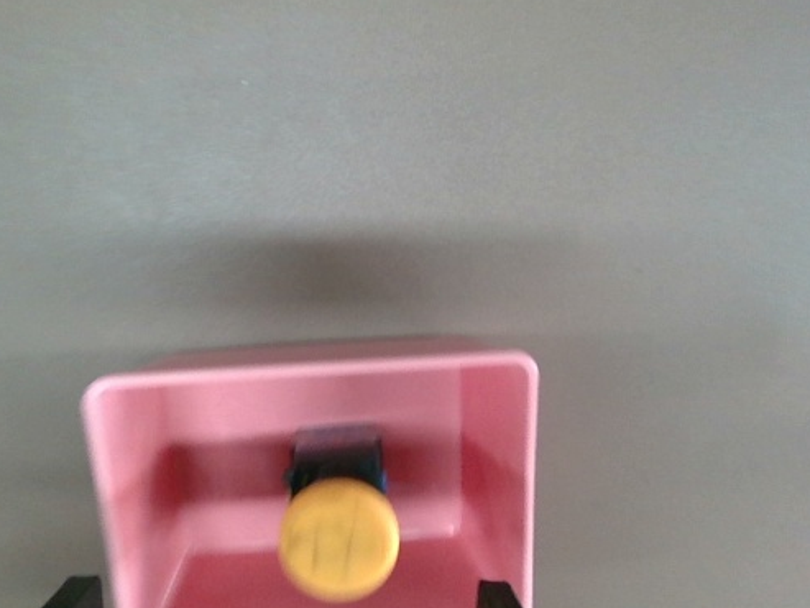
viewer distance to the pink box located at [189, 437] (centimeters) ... 27.5
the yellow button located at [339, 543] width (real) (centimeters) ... 3.8
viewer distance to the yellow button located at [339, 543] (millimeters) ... 203
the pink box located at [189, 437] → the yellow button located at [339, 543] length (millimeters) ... 100
